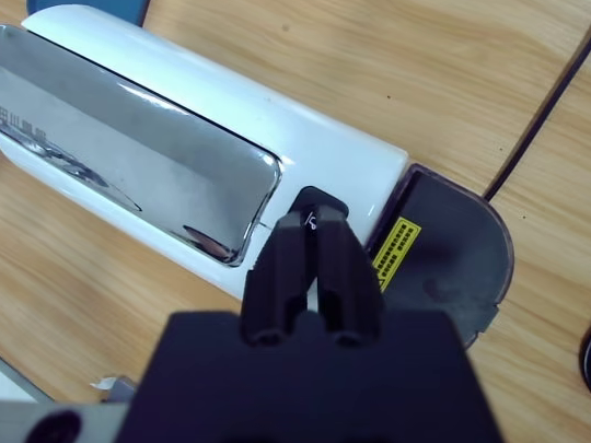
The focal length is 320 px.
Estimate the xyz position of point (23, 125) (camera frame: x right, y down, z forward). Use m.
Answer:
(-0.124, -0.044, 0.154)

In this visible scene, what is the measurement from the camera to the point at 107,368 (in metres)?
0.431

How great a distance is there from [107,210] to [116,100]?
0.052 m

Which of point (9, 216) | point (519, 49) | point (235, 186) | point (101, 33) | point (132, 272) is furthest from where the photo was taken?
point (9, 216)

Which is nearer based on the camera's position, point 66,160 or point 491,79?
point 66,160

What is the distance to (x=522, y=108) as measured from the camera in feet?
0.945

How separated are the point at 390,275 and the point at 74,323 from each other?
0.453 meters

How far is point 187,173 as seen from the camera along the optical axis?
0.133m

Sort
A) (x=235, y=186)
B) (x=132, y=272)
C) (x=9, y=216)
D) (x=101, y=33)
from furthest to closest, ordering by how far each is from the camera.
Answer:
1. (x=9, y=216)
2. (x=132, y=272)
3. (x=101, y=33)
4. (x=235, y=186)

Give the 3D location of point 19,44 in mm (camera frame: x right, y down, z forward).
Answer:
(-124, -79, 150)

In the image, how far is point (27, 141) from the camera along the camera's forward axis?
15.7 centimetres

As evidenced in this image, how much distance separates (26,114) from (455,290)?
0.218 meters

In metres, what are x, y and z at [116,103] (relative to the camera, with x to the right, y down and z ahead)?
(-0.073, -0.048, 0.138)

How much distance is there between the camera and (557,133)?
28.2 cm

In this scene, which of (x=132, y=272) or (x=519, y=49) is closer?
(x=519, y=49)

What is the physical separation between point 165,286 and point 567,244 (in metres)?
0.427

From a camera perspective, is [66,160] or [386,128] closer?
[66,160]

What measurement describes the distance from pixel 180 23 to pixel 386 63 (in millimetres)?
229

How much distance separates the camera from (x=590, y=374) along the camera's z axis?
0.919ft

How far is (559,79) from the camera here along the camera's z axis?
27.9cm

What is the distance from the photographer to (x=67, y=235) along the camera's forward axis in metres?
0.431

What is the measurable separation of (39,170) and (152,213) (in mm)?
70

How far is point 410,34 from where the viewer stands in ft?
1.013
